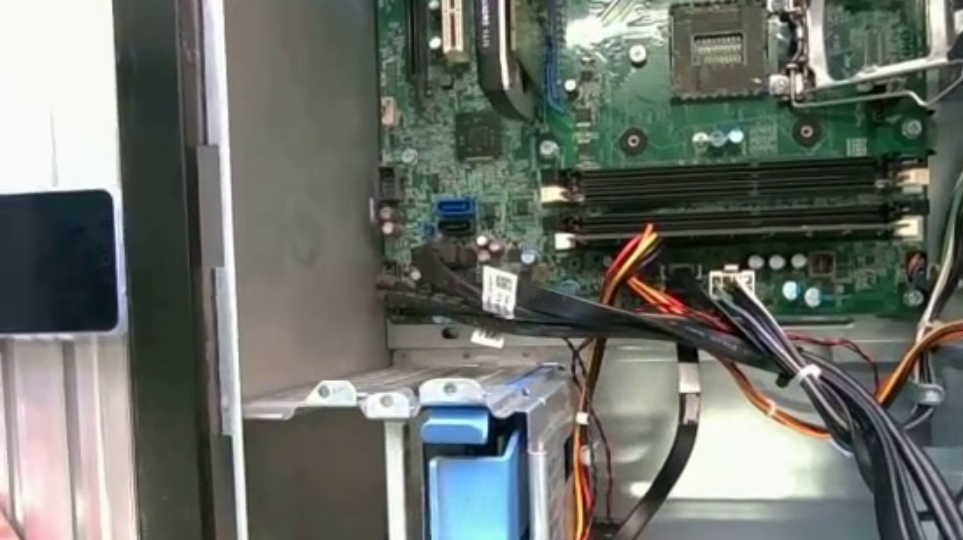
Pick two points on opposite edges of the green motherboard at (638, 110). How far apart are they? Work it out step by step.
Real span ≈ 24.1 cm
Edge pixels: (381, 110), (925, 110)
Span in the image = 925 - 381 = 544 px
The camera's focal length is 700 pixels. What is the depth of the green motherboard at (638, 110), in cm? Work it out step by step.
Depth = focal length · real span / span in the image = 700 · 24.1 / 544 = 31.0 cm
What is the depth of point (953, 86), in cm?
27.2
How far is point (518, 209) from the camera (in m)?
0.320
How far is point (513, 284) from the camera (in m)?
0.246
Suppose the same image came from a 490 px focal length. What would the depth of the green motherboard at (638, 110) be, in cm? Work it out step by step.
Depth = focal length · real span / span in the image = 490 · 24.1 / 544 = 21.7 cm
